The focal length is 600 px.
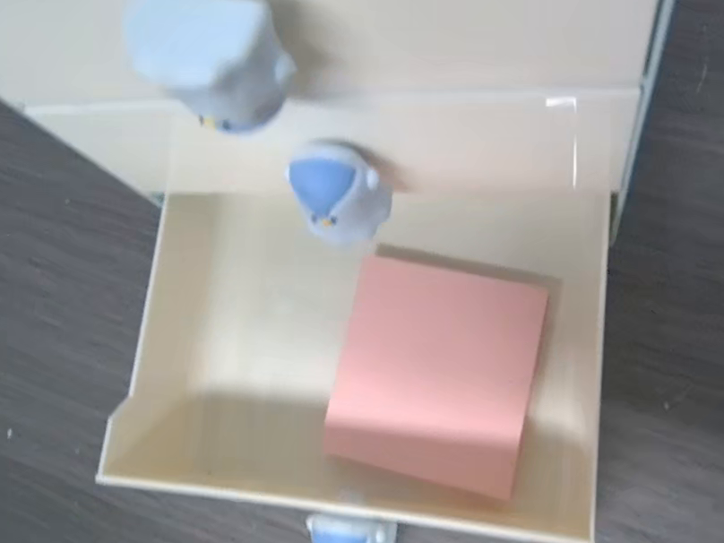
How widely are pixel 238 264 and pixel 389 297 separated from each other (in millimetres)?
73

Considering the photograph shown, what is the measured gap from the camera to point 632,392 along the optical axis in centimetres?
21.5

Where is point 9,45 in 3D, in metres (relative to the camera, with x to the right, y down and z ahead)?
(-0.076, -0.046, 0.156)

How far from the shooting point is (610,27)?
0.380 ft

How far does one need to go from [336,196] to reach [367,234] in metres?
0.02

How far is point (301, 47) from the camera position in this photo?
0.455ft

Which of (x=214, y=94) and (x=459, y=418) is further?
(x=459, y=418)

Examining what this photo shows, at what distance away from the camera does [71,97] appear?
17.3cm

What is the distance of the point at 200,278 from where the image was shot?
261mm

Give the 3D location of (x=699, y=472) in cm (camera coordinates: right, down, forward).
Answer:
(12.4, 6.9, 19.8)

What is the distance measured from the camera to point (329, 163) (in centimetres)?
17.3

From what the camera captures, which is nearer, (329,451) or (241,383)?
(329,451)

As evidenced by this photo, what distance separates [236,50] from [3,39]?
6.6cm

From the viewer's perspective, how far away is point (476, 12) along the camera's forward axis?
0.12 metres

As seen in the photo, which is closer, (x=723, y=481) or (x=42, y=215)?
(x=723, y=481)

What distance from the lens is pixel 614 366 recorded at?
0.22m

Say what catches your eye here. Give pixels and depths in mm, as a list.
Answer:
- stowed pink sticky note (436,374): 225 mm

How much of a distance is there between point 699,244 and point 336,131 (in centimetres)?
15.1
